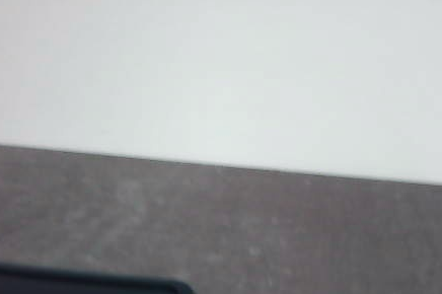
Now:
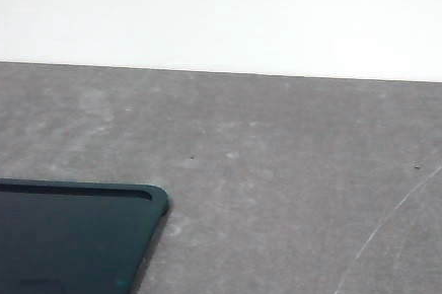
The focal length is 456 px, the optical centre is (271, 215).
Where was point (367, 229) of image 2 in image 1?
out of view
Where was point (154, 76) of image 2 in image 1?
[185, 169]
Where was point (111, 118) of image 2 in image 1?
[143, 209]
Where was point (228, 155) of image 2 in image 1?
[251, 251]
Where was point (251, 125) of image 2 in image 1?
[273, 221]
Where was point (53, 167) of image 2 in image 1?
[88, 257]
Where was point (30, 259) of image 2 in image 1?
out of view
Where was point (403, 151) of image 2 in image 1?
[417, 255]
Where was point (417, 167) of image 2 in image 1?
[430, 272]
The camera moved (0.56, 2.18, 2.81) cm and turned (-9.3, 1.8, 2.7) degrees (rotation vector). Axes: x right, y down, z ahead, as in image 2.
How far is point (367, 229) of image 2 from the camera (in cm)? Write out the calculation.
In image 1: out of view, so can't triangulate
Depth ≈ 36.3 cm
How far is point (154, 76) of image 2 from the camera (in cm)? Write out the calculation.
In image 1: (185, 169)
Lens distortion: small
With the camera's turn undone = (185, 169) rotated by (9.3, -1.8, -2.7) degrees = (163, 96)
Shift in y = 96 - 76 = 20 px
Pixels from centre = 96 - 215 = -119 px
Depth = (focal length × move down - pixels from centre × move ahead) / shift = (456 × 2.18 - (-119) × 2.81) / 20 = (994.08 - (-334.39)) / 20 = 1328.47 / 20 = 66.4 cm
